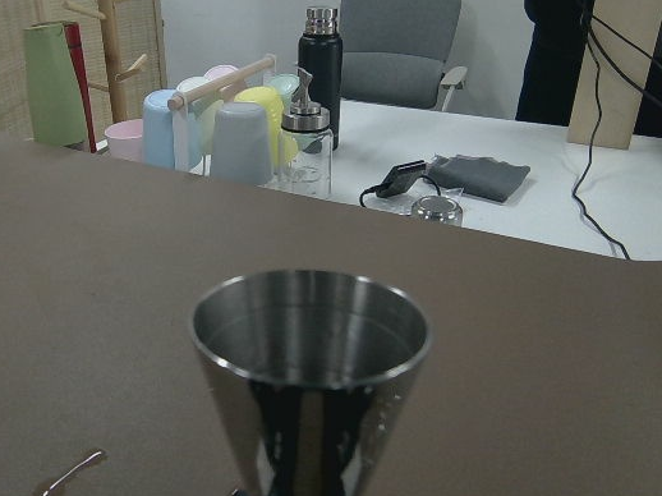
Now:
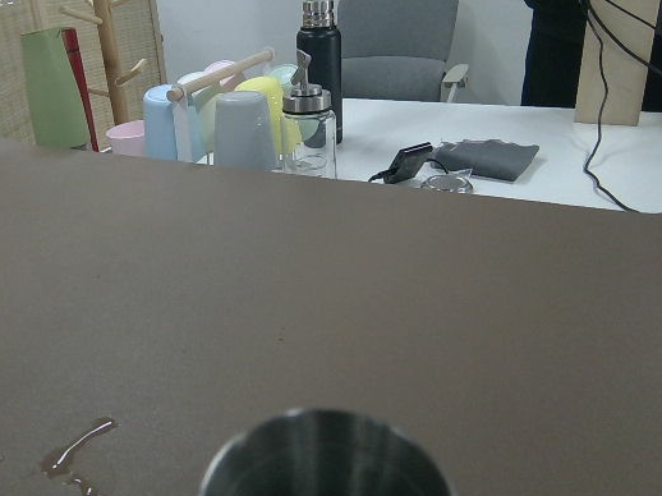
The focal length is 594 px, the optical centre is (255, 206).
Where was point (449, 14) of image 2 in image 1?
[451, 15]
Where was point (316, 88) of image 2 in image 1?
[315, 107]
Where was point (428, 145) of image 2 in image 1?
[422, 163]
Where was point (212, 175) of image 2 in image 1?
[208, 189]
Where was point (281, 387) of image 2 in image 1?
hidden
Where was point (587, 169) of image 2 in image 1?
[575, 194]
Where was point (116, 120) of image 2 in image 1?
[115, 117]
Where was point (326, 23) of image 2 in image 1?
[329, 31]
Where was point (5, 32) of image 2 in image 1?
[5, 11]
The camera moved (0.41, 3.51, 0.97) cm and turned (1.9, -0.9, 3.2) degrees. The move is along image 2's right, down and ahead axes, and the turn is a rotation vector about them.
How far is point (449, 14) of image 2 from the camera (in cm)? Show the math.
Match in image 1: (451, 15)
Lens distortion: small
Corrected for the turn = (451, 15) rotated by (-1.9, 0.9, -3.2) degrees = (449, 25)
Shift in y = 25 - 14 = 11 px
Pixels from centre = 25 - 206 = -181 px
Depth = (focal length * move down - pixels from centre * move ahead) / shift = (594 * 3.51 - (-181) * 0.97) / 11 = (2084.94 - (-175.57)) / 11 = 2260.51 / 11 = 205.5 cm
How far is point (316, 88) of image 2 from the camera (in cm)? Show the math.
Match in image 1: (315, 107)
Lens distortion: small
Corrected for the turn = (315, 107) rotated by (-1.9, 0.9, -3.2) degrees = (319, 124)
Shift in y = 124 - 88 = 36 px
Pixels from centre = 124 - 206 = -82 px
Depth = (focal length * move down - pixels from centre * move ahead) / shift = (594 * 3.51 - (-82) * 0.97) / 36 = (2084.94 - (-79.54)) / 36 = 2164.48 / 36 = 60.1 cm
